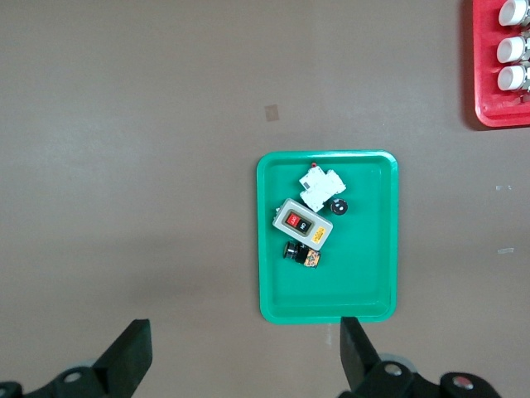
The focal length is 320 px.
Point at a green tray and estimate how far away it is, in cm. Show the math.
Pixel: (352, 282)
Opposite edges: (326, 151), (330, 322)
Size in pixels = sqrt((330 - 326)^2 + (322 - 151)^2) = 171 px
Real size ≈ 32.7 cm
Distance = focal length * real size / size in pixels = 320 * 32.7 / 171 = 61.2 cm
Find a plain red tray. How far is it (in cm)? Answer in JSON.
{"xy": [499, 108], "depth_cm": 60.4}
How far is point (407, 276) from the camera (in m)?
0.639
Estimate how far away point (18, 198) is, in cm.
61.8
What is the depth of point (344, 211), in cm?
57.5
